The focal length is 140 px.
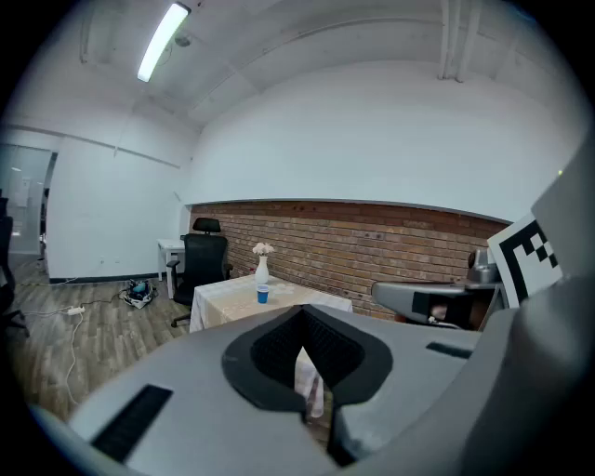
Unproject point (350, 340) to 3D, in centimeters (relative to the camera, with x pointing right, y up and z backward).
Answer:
(2.7, -5.5, -6.1)

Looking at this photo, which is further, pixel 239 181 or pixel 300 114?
pixel 239 181

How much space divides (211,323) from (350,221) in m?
1.14

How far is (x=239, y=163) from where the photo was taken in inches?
58.53

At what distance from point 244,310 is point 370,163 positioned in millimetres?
1202

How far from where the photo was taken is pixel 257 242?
1474mm

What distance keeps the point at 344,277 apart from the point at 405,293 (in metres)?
1.02

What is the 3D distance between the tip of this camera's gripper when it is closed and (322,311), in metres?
0.02

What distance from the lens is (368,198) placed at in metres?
0.87

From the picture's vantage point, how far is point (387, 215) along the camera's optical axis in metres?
0.93

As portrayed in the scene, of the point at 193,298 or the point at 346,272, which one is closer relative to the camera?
the point at 193,298

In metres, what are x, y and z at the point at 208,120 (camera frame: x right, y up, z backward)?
(-1.786, 2.312, -2.027)

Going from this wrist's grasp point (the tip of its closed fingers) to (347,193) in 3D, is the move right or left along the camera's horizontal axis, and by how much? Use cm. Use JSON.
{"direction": "right", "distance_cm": 33.4}

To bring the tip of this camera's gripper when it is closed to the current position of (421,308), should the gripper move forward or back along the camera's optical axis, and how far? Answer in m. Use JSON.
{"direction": "back", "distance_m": 0.022}

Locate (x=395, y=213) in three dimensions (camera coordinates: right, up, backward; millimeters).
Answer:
(709, 169, -904)

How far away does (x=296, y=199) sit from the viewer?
1152mm

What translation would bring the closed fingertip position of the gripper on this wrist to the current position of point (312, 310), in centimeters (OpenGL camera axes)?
(0.3, -0.2, 1.2)

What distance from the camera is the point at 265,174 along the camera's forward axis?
4.214ft

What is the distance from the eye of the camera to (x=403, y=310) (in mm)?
98

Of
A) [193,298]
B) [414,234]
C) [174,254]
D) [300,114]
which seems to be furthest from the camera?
[174,254]

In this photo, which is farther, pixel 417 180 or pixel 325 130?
pixel 325 130

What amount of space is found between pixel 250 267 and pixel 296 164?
1.16 meters

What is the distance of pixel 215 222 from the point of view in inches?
64.77

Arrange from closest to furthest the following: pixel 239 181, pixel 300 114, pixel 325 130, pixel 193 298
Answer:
pixel 193 298 < pixel 325 130 < pixel 300 114 < pixel 239 181

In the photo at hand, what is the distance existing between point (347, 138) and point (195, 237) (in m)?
1.89

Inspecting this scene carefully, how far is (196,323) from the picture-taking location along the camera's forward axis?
693mm

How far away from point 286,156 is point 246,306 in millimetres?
1223
